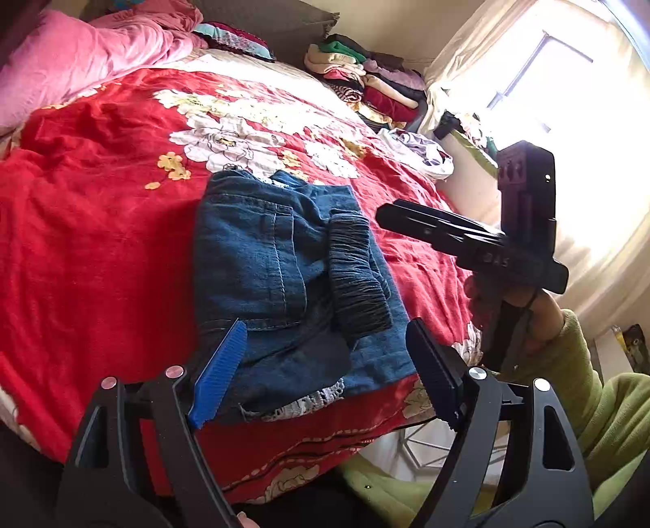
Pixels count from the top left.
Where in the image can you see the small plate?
I can't tell, because I don't see any small plate.
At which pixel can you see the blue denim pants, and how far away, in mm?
(280, 276), 147 millimeters
